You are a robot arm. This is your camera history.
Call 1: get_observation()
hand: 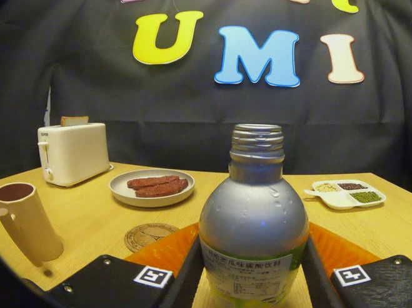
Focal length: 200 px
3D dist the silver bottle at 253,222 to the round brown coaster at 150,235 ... 21.4 cm
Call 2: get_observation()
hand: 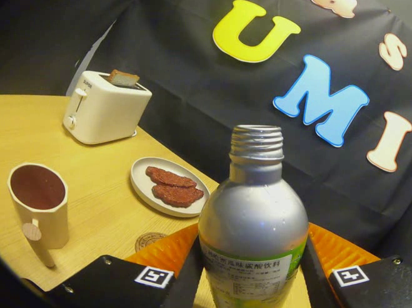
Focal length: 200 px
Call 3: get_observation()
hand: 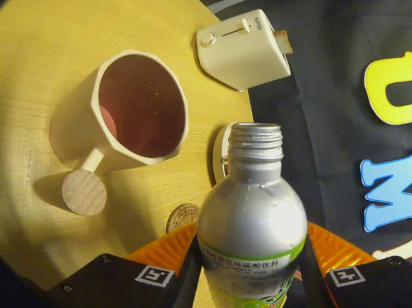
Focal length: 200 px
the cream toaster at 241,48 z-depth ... 32.9 cm
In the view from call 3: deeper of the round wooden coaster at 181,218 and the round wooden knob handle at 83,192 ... The round wooden coaster
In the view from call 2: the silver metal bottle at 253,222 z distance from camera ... 8.7 cm
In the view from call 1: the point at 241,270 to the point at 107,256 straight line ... 7.1 cm
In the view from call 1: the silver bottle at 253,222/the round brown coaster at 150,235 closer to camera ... The silver bottle
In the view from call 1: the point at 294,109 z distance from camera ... 67.6 cm
